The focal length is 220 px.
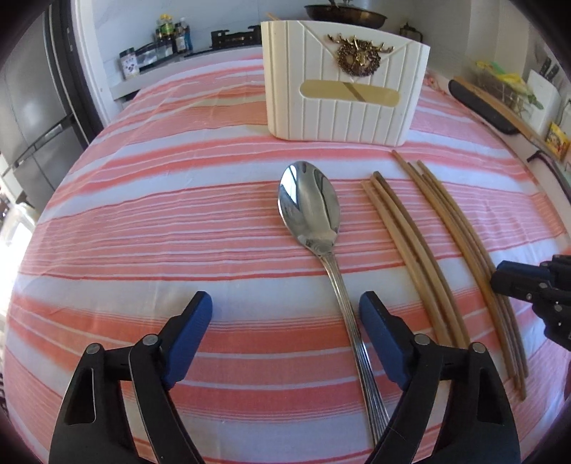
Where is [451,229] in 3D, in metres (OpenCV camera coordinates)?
(0.134, -0.005, 0.140)

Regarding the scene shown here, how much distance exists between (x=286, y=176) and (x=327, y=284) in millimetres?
75

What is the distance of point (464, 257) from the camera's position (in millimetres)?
126

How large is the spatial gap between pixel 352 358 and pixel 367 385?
17mm

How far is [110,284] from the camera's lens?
0.12m

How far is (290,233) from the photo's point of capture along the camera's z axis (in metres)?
0.14

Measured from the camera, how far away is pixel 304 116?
0.18 metres

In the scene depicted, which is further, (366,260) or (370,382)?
(366,260)

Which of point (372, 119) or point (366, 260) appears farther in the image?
point (372, 119)

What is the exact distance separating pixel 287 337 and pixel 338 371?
0.107ft

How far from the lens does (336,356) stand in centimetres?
9.9

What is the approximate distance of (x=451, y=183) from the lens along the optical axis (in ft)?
0.57

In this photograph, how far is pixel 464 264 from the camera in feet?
0.40

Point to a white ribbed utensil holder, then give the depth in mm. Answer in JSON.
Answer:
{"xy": [342, 106], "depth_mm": 175}

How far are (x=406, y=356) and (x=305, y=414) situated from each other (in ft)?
0.19

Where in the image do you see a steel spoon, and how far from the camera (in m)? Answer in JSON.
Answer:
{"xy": [308, 203], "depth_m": 0.137}

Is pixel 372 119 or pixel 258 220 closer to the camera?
pixel 258 220

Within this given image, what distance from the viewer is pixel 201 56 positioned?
1.382 feet

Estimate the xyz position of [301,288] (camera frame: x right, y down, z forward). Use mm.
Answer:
(10, 30, 121)
